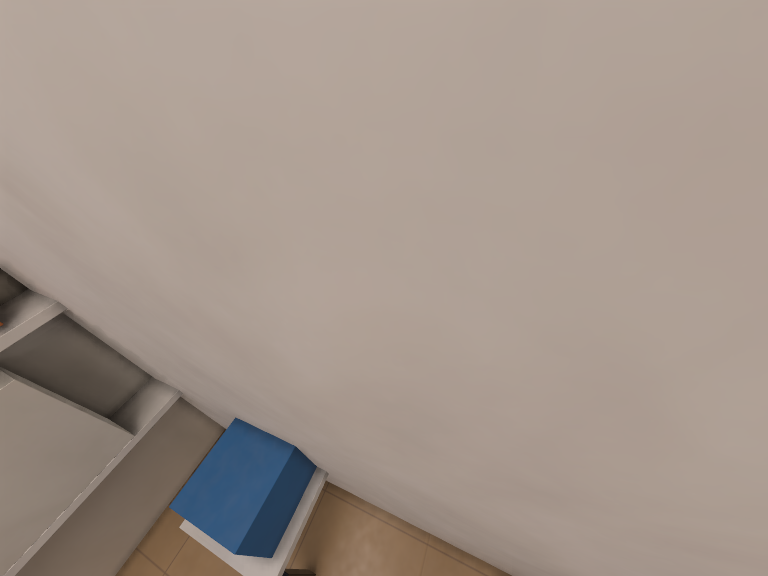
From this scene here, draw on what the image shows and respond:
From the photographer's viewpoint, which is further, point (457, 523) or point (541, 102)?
point (457, 523)

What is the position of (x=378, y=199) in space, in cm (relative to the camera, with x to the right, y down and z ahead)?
(-0.3, -4.2, 13.1)

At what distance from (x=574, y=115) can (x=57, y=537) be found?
1.70m

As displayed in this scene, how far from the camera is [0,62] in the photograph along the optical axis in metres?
0.17

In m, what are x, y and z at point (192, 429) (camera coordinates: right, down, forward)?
(-0.928, 0.686, 1.329)

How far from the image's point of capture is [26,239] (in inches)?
16.62

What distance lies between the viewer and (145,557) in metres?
1.16

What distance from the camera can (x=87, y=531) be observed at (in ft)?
3.31

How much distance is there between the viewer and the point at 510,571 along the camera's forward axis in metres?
0.94

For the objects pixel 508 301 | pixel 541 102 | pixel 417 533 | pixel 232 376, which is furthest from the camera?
pixel 417 533

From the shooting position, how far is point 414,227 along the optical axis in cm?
13.4

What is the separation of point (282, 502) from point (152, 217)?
0.97m

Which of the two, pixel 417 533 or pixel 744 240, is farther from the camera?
pixel 417 533

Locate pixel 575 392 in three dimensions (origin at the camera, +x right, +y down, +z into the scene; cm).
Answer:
(12.0, 6.5, 17.1)

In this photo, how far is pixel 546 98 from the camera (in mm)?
83

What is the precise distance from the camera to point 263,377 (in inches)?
17.30

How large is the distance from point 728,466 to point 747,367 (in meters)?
0.10

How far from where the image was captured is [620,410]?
6.56 inches

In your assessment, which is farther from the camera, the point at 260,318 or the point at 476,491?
the point at 476,491

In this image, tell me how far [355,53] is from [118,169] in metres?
0.21

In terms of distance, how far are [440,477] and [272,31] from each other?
1.768 feet

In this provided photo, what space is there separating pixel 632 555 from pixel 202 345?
659 millimetres

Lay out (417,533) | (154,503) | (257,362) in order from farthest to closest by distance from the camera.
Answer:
(154,503), (417,533), (257,362)
